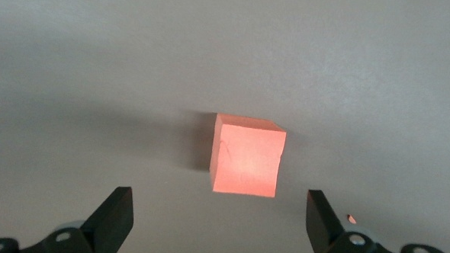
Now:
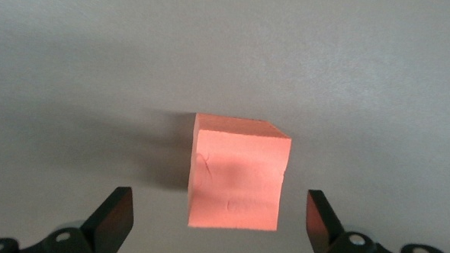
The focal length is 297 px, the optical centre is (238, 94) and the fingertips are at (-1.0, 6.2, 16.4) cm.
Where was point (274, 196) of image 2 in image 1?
[273, 172]
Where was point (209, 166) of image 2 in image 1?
[228, 149]
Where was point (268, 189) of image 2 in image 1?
[269, 167]
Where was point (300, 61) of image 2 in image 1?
[295, 76]
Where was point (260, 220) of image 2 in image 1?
[263, 189]
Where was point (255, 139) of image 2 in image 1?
[261, 132]
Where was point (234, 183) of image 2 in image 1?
[245, 162]
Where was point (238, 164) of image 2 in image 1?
[248, 149]
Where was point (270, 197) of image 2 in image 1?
[270, 173]
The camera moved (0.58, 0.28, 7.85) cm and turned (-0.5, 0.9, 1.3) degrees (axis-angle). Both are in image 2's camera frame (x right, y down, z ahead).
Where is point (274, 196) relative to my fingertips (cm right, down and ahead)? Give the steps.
In image 1: (273, 172)
Lens distortion: small
With the camera's turn undone = (273, 172) rotated by (0.5, -0.9, -1.3) degrees = (270, 168)
Shift in y = 168 - 196 = -28 px
Pixels from centre = 168 - 94 = 74 px
Depth = (focal length · move down - pixels from centre · move ahead) / shift = (297 · 0.28 - 74 · 7.85) / (-28) = (83.16 - 580.9) / (-28) = -497.74 / (-28) = 17.8 cm
Right of the camera = (x - centre x) · depth / focal length = (274 - 238) · 17.8 / 297 = 2.2 cm
Down from the camera = (y - centre y) · depth / focal length = (196 - 94) · 17.8 / 297 = 6.1 cm
Offset = (right, down, depth) - fingertips = (2.2, 6.1, 17.8) - (-1.0, 6.2, 16.4) = (3.2, -0.1, 1.4) cm
Would the fingertips close on that exact spot? maybe
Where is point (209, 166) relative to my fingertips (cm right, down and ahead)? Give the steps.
In image 1: (228, 149)
Lens distortion: small
With the camera's turn undone = (228, 149) rotated by (0.5, -0.9, -1.3) degrees = (225, 147)
Shift in y = 147 - 166 = -19 px
Pixels from centre = 147 - 94 = 53 px
Depth = (focal length · move down - pixels from centre · move ahead) / shift = (297 · 0.28 - 53 · 7.85) / (-19) = (83.16 - 416.05) / (-19) = -332.89 / (-19) = 17.5 cm
Right of the camera = (x - centre x) · depth / focal length = (209 - 238) · 17.5 / 297 = -1.7 cm
Down from the camera = (y - centre y) · depth / focal length = (166 - 94) · 17.5 / 297 = 4.2 cm
Offset = (right, down, depth) - fingertips = (-1.7, 4.2, 17.5) - (-1.0, 6.2, 16.4) = (-0.7, -2.0, 1.1) cm
Would the fingertips close on that exact spot? no
